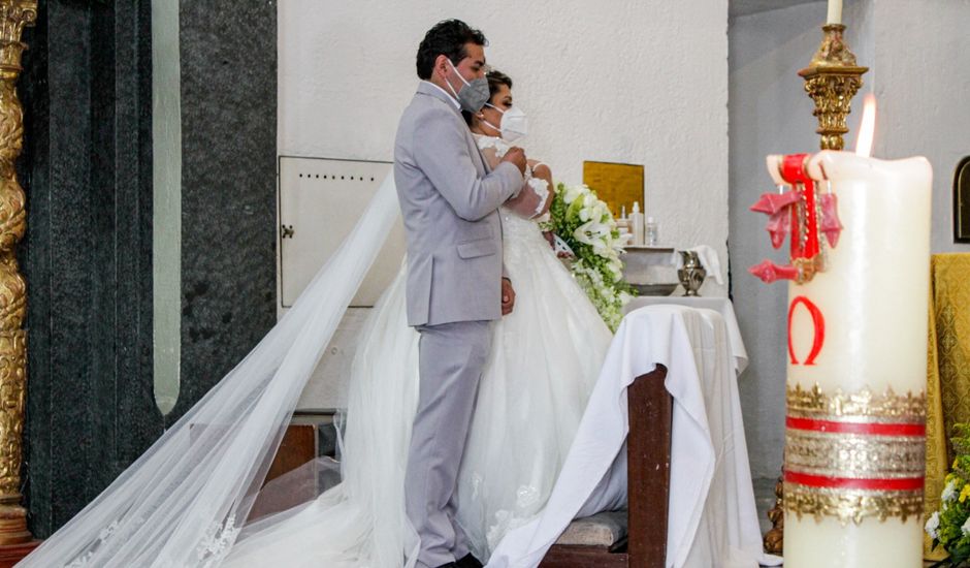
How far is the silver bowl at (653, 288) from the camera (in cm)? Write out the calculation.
Opposite edges: (630, 287), (677, 287)
Real span ~ 24.4 cm
Apparent span = 677 - 630 = 47 px
Focal length ~ 1190 px
Distance = focal length * real span / apparent span = 1190 * 24.4 / 47 = 617.8 cm
